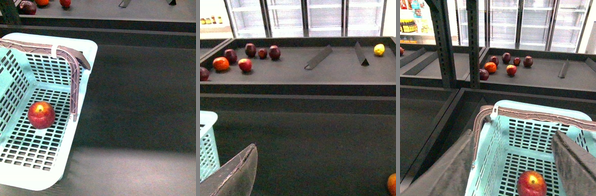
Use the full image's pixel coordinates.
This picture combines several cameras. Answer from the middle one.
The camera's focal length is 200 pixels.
[request] The point at (x=371, y=122) is how far from the camera? Give it in centimeters. A rough figure will do. Answer in a sentence.
[reply] It's about 74 cm away.
[request] distance camera the point at (x=336, y=149)
Give it in centimeters. A rough figure will do. Answer in a sentence.
[reply] It's about 64 cm away.
[request] how far away is the point at (x=270, y=57) from the camera in this shot
Give it in centimeters. A rough figure will do. Tell me briefly.
[reply] Around 138 cm.
[request] is the camera less than 90 cm away from the point at (x=317, y=178)
Write 1 for yes and 0 for no.
[reply] 1
[request] Guess how far the point at (x=317, y=174) is from the lens. Give it in centimeters. A rough figure will do. Tell me briefly.
[reply] 57 cm.
[request] how far away is the point at (x=352, y=159) from the camera in this shot
Give it in centimeters. A rough figure will do. Tell me briefly.
[reply] Estimated at 60 cm.
